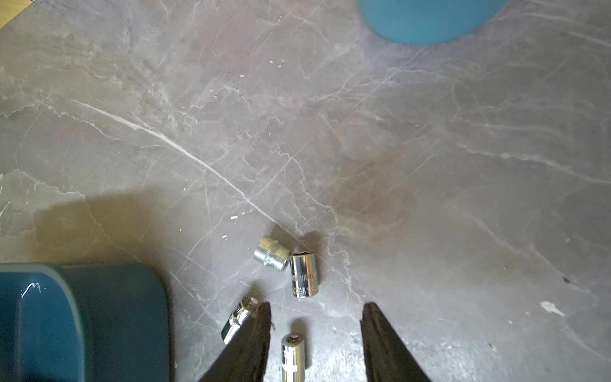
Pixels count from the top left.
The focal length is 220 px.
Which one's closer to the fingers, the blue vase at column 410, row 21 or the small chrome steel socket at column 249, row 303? The small chrome steel socket.
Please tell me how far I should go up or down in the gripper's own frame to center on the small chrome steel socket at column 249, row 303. Down by 2.1 inches.
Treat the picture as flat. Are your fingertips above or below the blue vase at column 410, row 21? Below.
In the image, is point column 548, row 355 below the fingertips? Yes.
